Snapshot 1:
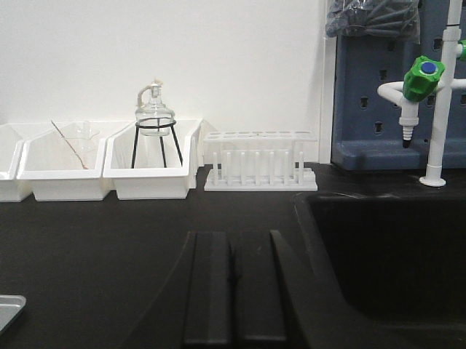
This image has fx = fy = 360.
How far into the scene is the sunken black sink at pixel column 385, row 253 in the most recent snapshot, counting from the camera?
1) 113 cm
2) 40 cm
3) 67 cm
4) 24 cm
3)

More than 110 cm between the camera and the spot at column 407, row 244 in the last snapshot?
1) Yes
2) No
2)

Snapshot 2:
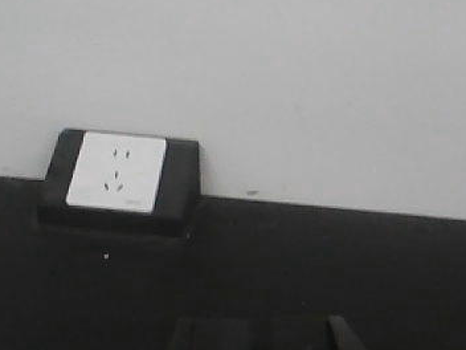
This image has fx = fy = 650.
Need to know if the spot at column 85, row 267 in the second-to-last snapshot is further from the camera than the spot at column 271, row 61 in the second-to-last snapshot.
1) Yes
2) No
2)

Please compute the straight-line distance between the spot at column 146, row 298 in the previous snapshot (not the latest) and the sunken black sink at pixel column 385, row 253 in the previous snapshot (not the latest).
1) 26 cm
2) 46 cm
2)

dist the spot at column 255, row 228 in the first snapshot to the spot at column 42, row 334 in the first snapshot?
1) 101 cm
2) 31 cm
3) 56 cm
2)

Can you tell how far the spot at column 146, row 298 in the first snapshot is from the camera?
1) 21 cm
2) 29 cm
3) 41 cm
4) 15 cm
3)

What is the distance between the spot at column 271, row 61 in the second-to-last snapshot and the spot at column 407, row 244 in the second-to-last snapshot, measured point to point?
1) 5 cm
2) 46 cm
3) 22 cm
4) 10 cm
2)

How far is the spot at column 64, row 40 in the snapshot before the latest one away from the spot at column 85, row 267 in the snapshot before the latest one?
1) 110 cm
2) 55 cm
2)

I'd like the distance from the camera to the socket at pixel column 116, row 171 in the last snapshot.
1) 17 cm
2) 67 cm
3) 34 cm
2)

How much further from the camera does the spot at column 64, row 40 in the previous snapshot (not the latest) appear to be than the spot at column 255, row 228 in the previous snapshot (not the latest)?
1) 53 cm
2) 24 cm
2)

